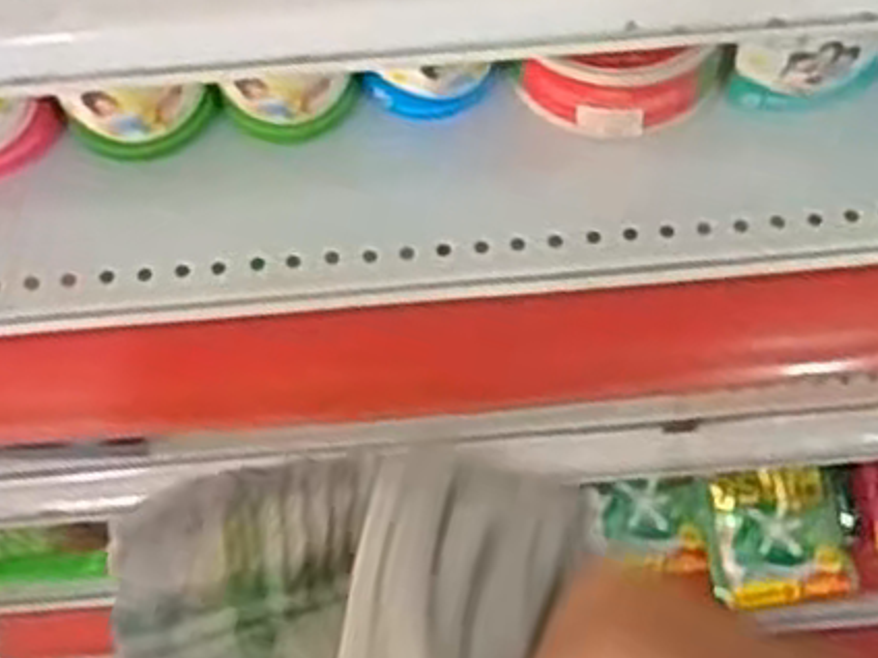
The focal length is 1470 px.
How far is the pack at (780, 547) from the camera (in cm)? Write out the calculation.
Endpoints: (707, 538), (853, 538)
Real span ≈ 7.7 cm
Span in the image = 853 - 707 = 146 px
Distance = focal length * real span / span in the image = 1470 * 7.7 / 146 = 77.5 cm
